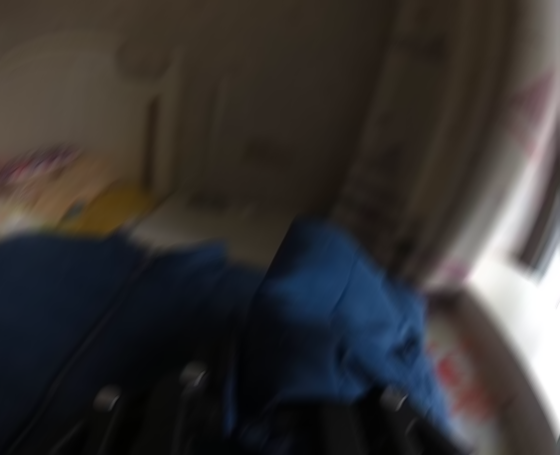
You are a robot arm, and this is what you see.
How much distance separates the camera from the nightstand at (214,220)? 0.900m.
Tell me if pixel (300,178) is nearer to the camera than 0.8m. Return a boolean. False
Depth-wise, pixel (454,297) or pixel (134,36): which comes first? Pixel (454,297).
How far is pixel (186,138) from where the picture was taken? 1.019m.
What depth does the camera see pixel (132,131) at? 0.975m.
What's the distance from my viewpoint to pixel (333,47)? 0.895m.
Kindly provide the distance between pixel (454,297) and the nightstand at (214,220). 0.728m.
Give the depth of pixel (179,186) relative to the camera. 1.090m.
